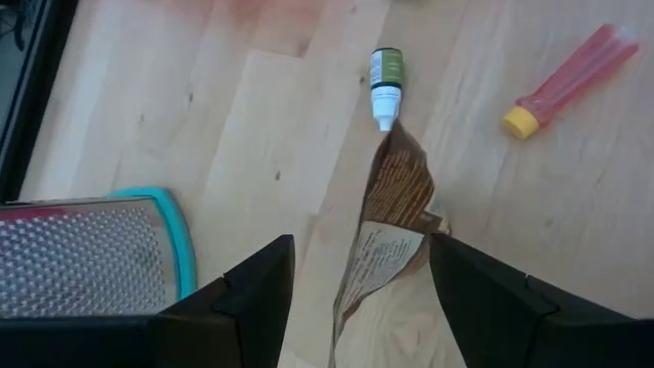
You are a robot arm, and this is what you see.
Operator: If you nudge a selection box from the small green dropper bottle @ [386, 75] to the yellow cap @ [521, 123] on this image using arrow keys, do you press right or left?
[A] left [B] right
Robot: [B] right
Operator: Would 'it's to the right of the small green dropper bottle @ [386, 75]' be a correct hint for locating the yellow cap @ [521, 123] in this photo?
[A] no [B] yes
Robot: [B] yes
